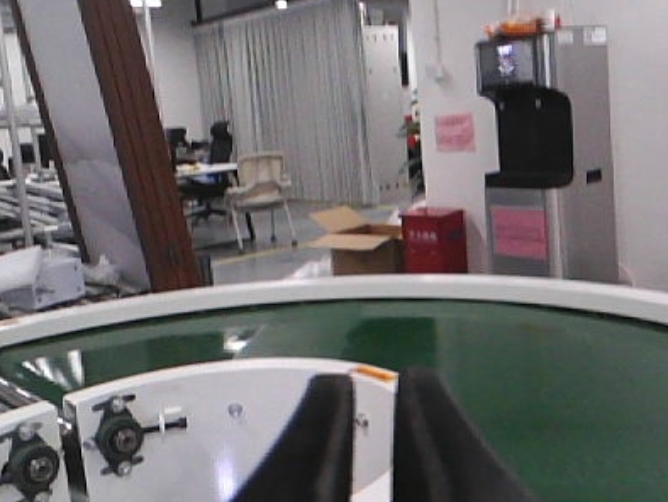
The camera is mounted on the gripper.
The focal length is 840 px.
Find the depth of the point at (136, 311).

Approximately 167cm.

i need the depth for the point at (22, 292)

Estimated at 201cm.

From where this photo was taken, how far away is the point at (450, 294)?

Close to 160cm.

What's the depth to the point at (504, 440)?

It's roughly 95cm from the lens.

Let me know the depth of the point at (60, 358).

Estimated at 148cm.

which one is more distant the point at (65, 122) or the point at (92, 11)

The point at (65, 122), I'd say.

Compute the norm of the vector from the point at (136, 311) to the point at (60, 358).

approx 22cm

